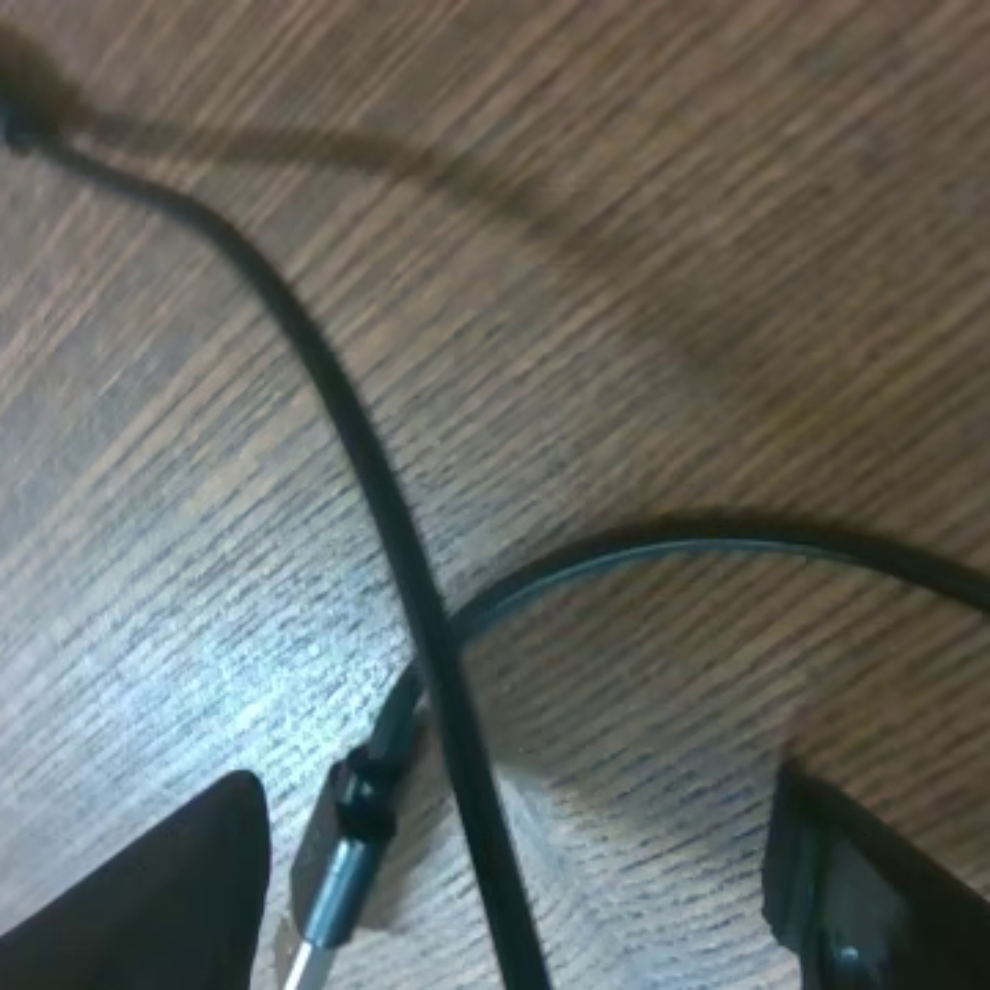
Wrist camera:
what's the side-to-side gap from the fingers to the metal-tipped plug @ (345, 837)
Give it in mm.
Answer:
24 millimeters left to line up with the metal-tipped plug @ (345, 837).
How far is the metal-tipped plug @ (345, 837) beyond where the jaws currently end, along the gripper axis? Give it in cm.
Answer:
Roughly 1.3 centimeters.
